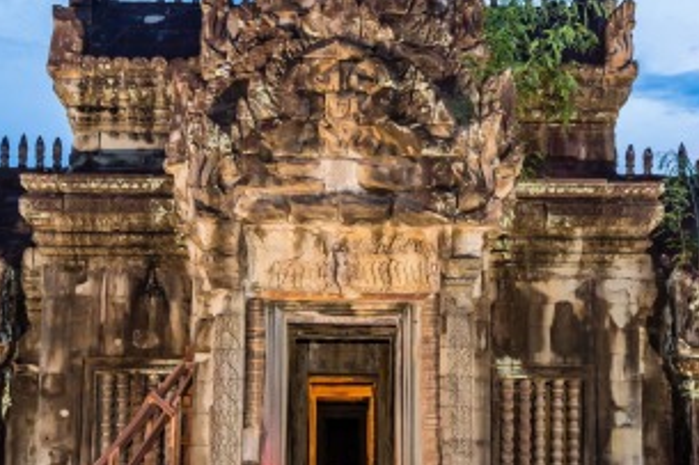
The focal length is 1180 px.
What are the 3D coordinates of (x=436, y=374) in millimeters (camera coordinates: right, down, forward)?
(669, 1093, 9045)

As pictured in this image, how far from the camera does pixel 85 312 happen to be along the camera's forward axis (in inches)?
447

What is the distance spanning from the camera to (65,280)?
11.4 meters

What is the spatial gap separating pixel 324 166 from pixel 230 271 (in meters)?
1.09

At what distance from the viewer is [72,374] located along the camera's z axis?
36.9 ft

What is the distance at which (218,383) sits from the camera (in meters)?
9.02

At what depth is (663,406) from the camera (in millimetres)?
11397

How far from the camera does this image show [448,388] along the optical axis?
9.01 meters

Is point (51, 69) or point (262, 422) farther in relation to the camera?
point (51, 69)

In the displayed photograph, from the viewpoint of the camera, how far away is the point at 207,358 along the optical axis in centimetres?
922

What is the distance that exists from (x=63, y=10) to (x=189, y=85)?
4097mm

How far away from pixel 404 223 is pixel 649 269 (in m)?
3.60

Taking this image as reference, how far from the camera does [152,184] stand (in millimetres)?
11224

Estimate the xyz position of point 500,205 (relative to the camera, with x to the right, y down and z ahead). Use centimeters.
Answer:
(117, -21, 919)

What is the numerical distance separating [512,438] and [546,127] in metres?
3.37

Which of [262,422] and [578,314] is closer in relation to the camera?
[262,422]

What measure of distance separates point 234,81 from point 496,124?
6.91ft

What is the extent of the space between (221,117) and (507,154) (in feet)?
7.50

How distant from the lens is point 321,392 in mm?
17154

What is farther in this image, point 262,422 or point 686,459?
point 686,459

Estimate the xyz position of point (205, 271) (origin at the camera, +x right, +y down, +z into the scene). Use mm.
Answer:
(-1128, 304, 9178)
